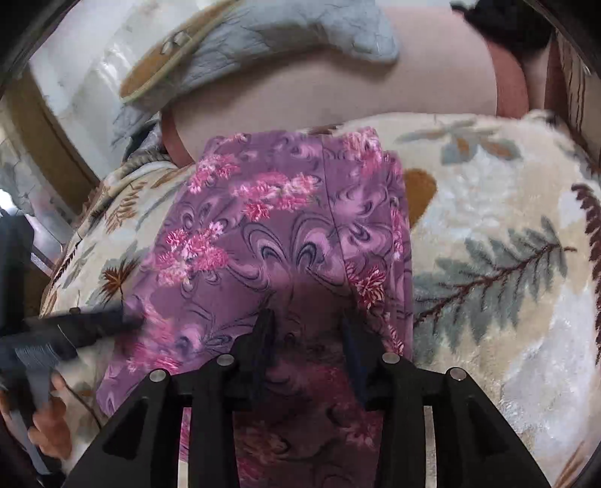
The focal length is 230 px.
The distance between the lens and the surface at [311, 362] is 10.2 centimetres.
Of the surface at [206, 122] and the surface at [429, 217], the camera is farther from the surface at [206, 122].
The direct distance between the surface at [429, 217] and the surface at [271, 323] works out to 13.0 centimetres.
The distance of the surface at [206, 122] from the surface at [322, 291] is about 42.1 centimetres.
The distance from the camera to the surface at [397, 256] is 12.7 centimetres.
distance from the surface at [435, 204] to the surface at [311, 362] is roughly 14.4 centimetres
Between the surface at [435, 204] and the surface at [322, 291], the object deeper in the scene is the surface at [435, 204].
